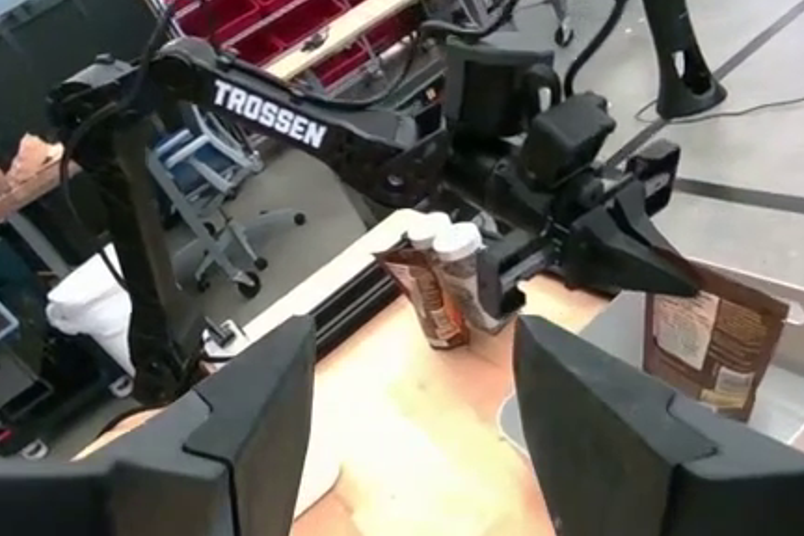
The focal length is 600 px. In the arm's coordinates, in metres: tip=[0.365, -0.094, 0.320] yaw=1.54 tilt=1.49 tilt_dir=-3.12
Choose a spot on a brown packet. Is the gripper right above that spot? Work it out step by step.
Brown packet: at (711, 332)
Going straight down, the gripper lands: below the image
Gap right in the image: about 0.099 m
Gap up in the image: about 0.204 m
Image right, in the arm's axes = (cos(yaw), sin(yaw)) = (cos(1.54), sin(1.54)) = (0.031, 1.000)
Image up, in the arm's axes = (-sin(yaw), cos(yaw)) = (-1.000, 0.031)
Move = gap right * image right + gap up * image up = 0.099 * (0.031, 1.000) + 0.204 * (-1.000, 0.031) = (-0.201, 0.105) m
Goal = tip + move = (0.365, -0.094) + (-0.201, 0.105) = (0.164, 0.011) m
Distance to move = sqrt((-0.201)^2 + 0.105^2) = 0.227 m
Lined up (within 0.02 m)? 0.227 >= 0.02, so no
